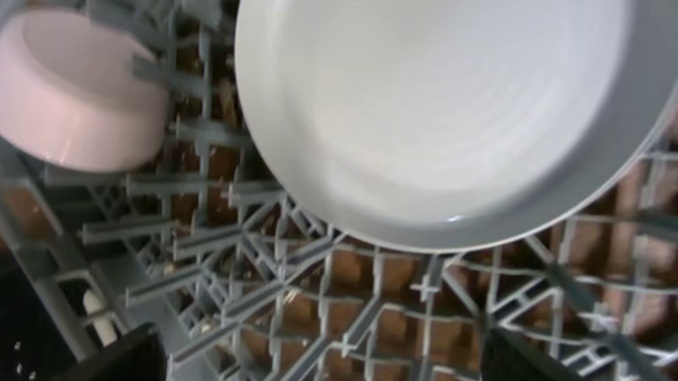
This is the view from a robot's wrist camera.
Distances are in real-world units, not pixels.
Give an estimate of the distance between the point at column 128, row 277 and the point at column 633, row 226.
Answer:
36.5 centimeters.
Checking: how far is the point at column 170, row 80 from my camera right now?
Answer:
28.5 centimeters.
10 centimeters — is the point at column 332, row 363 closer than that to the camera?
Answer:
No.
